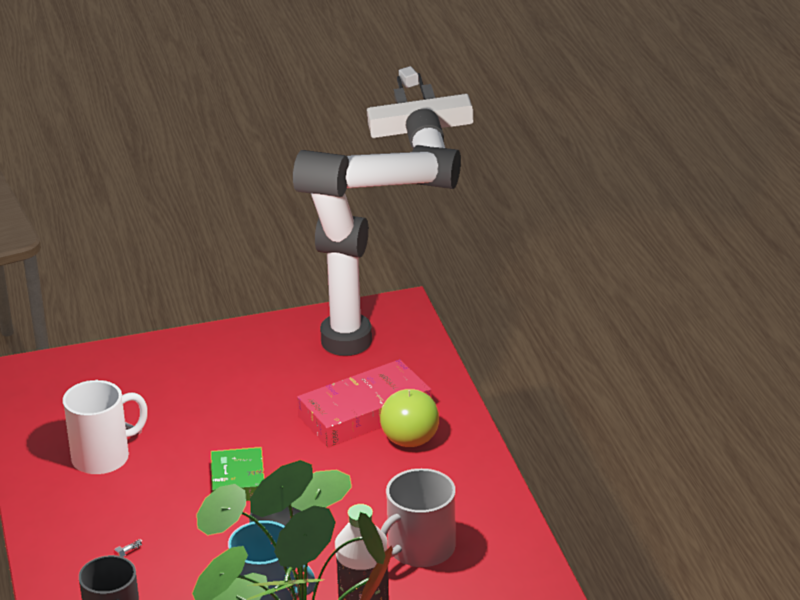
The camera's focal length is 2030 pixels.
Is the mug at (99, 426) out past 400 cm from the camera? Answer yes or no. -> No
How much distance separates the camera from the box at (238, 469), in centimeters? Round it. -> About 282 cm
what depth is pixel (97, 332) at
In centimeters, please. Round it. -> About 473 cm
